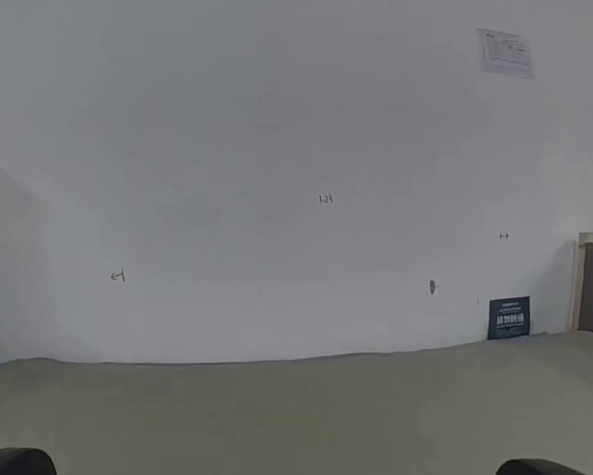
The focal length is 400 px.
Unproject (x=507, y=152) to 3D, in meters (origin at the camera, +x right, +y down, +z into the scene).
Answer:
(0.710, -0.298, 1.205)

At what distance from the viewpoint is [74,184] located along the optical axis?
1.093 m

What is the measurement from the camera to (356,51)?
1.140m

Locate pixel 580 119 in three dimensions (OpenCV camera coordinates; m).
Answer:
(1.081, -0.475, 1.227)

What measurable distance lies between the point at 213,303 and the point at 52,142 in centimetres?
73.2

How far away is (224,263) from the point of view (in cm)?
114.8

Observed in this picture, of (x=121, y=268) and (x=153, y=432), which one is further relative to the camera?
(x=121, y=268)

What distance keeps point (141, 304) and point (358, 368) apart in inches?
26.51

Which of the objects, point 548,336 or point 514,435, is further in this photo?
point 548,336

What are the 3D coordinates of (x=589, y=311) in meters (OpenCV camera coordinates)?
(1.018, 0.230, 1.112)

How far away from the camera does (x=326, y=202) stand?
116.3 cm

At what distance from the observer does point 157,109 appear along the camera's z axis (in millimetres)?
1101

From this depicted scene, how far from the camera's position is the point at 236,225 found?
45.06 inches

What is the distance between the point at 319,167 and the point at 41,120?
90.3 cm

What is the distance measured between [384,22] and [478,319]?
1.021 metres

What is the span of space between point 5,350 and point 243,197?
1006mm

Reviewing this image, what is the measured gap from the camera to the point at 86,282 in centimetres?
111.5

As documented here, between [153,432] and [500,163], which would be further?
[500,163]

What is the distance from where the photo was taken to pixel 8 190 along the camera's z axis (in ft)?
3.517

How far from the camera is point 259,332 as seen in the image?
1167mm

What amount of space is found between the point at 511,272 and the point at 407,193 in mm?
474
